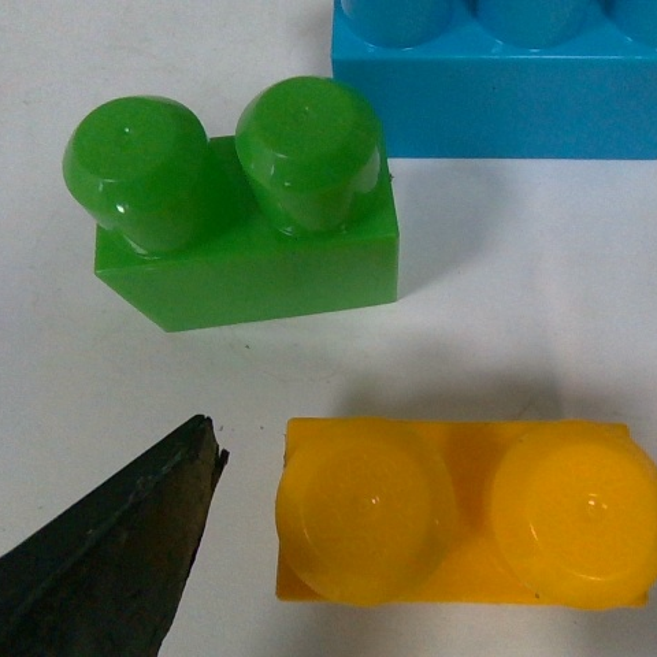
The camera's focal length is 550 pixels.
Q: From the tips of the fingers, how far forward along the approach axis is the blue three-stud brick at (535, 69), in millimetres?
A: Around 67 millimetres
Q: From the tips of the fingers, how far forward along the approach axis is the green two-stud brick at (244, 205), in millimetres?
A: Around 30 millimetres
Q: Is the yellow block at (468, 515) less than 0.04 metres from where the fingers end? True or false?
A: True
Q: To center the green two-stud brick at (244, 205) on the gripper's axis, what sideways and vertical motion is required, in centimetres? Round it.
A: Left 4 centimetres and up 3 centimetres
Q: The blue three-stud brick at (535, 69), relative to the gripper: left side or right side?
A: Right
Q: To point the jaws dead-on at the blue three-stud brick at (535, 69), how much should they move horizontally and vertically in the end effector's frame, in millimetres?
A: Right 26 millimetres and up 57 millimetres
